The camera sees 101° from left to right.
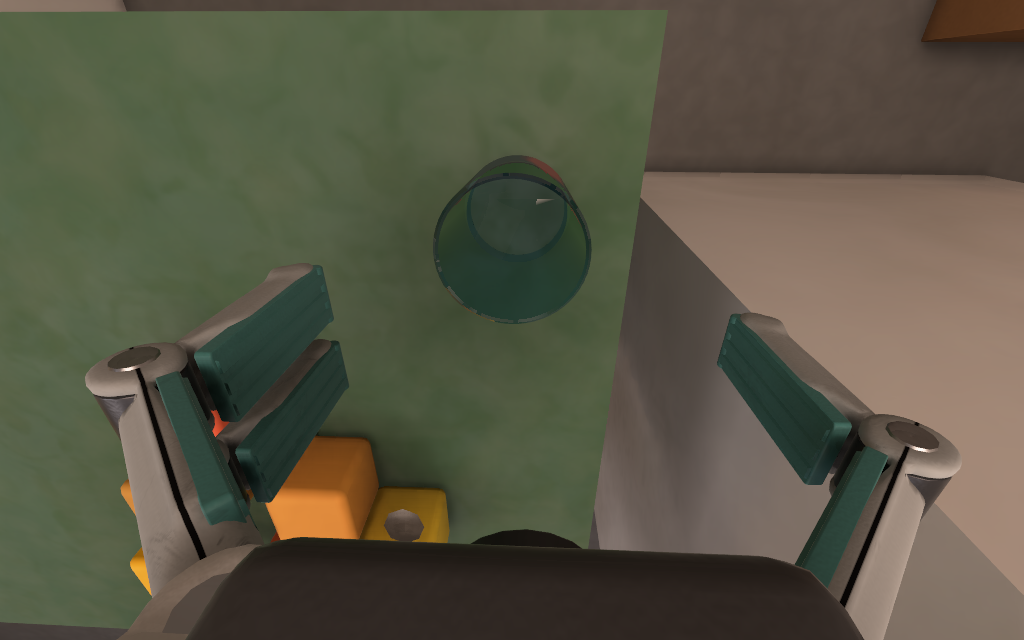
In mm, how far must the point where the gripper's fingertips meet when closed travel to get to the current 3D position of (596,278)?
113

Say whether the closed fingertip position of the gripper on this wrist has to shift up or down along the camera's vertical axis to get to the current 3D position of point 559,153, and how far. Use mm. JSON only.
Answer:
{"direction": "up", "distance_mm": 85}

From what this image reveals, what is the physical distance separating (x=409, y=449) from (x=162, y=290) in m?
0.182

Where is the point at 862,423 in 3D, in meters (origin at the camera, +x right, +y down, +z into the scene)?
(0.070, 0.021, 0.084)

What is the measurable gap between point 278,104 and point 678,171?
3.099 feet

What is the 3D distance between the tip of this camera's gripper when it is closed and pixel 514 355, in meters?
0.130

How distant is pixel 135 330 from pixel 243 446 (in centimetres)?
24.4

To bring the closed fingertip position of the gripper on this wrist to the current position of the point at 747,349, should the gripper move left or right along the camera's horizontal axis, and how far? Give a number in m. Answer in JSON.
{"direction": "right", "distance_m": 0.060}

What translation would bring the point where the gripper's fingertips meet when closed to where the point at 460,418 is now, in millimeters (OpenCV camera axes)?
(-40, 63, 156)

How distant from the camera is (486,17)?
179 mm

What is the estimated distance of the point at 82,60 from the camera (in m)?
0.193

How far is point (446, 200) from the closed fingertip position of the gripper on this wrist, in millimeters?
114

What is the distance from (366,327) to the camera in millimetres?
256

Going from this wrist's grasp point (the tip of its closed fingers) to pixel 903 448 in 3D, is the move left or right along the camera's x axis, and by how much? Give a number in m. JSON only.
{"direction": "right", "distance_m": 0.067}

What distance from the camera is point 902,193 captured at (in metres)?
0.782

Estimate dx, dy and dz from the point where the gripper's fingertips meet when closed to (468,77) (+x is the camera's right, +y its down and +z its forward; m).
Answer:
(-0.024, -0.113, 0.057)

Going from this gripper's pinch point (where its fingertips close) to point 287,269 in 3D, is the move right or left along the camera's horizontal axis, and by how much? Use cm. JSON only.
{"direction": "left", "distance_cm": 6.7}

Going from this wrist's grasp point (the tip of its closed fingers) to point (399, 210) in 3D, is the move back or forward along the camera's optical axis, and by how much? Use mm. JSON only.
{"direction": "forward", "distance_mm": 88}

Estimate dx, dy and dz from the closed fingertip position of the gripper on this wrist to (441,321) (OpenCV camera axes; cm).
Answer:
(-4.7, -0.3, 11.9)

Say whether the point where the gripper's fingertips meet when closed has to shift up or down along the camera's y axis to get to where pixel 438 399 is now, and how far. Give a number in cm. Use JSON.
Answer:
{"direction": "down", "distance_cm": 4.9}
